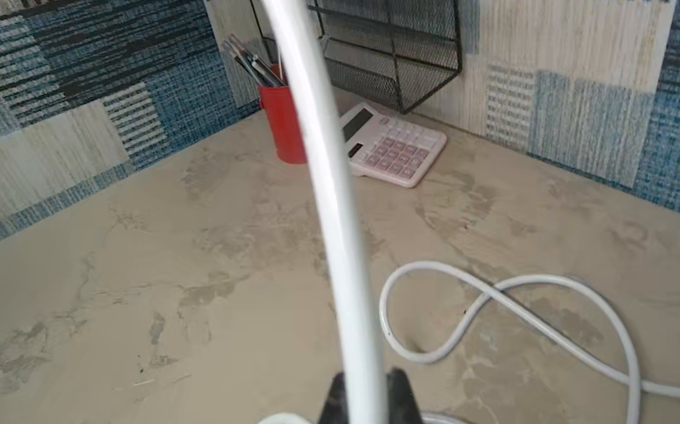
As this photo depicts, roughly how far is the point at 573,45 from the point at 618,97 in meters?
0.072

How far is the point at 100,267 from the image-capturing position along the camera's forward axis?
54.7 centimetres

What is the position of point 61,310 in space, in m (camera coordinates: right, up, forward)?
(-0.301, -0.095, 0.503)

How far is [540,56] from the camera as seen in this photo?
484 millimetres

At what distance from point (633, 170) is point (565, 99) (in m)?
0.107

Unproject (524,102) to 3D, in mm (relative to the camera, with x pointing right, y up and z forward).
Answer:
(242, 136, 532)

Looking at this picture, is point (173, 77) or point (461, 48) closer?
point (461, 48)

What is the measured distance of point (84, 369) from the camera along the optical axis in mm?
437

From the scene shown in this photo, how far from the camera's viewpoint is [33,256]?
0.589 metres

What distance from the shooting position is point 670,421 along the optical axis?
0.297 meters

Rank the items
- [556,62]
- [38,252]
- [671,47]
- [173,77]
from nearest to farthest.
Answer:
[671,47] → [556,62] → [38,252] → [173,77]

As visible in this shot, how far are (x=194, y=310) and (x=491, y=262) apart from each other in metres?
0.306

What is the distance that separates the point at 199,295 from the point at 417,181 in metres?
0.280

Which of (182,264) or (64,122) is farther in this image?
(64,122)

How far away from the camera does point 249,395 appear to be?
382 mm

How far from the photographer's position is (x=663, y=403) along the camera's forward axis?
0.307 m

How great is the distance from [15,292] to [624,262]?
66.7 cm

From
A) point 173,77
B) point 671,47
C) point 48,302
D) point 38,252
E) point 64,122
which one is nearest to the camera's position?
point 671,47

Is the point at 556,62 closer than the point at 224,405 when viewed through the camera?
No

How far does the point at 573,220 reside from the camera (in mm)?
447

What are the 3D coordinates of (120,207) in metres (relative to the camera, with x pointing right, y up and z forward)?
(-0.310, 0.011, 0.636)

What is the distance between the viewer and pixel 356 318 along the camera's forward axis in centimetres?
8.2

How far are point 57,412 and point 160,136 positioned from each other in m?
0.478
